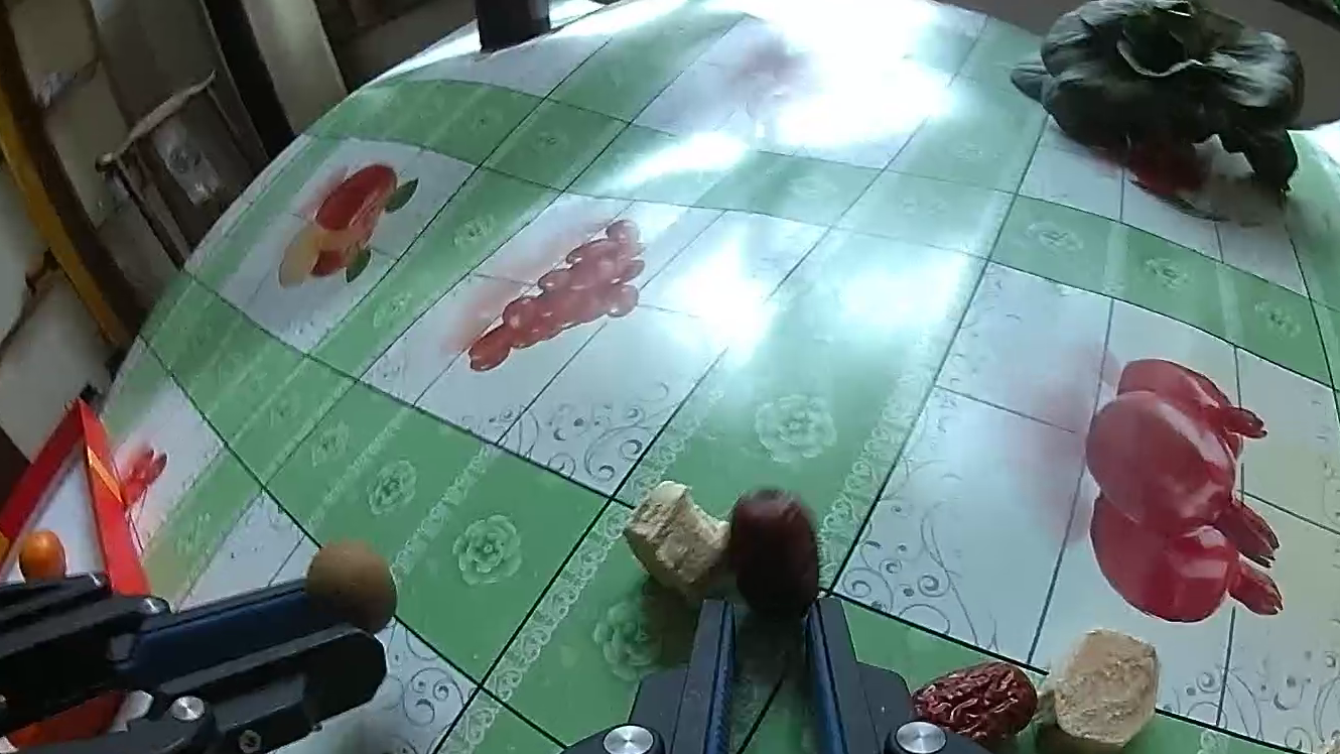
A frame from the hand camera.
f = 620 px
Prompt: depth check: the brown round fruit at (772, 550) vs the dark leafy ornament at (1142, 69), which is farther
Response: dark leafy ornament

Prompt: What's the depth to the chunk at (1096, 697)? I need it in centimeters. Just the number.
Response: 10.0

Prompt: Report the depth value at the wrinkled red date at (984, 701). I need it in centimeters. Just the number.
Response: 10.6

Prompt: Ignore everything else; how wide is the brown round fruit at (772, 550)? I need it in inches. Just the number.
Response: 0.7

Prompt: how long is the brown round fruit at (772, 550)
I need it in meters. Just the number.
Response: 0.027

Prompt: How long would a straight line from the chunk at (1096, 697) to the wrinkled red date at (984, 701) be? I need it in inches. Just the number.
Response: 0.9

